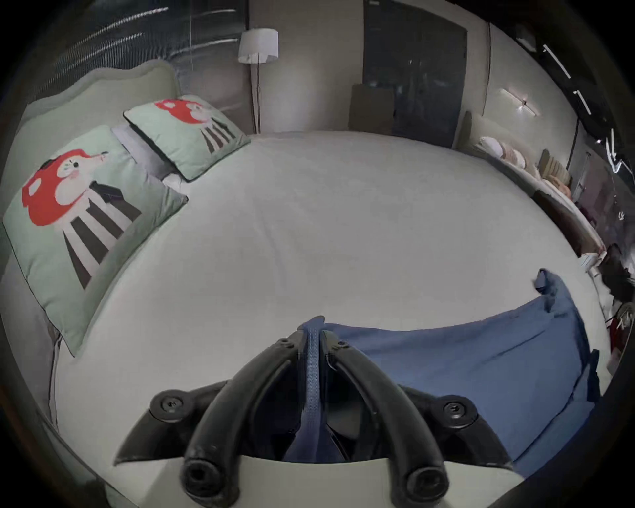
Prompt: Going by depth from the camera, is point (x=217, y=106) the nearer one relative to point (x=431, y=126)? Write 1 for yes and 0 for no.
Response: 1

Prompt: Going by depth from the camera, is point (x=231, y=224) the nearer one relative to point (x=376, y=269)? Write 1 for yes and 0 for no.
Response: 0

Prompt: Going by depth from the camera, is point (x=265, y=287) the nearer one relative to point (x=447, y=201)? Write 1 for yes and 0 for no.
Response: 1

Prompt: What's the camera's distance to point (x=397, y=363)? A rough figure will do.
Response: 14 centimetres

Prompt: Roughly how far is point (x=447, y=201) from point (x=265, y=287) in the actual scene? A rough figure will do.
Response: 43 centimetres

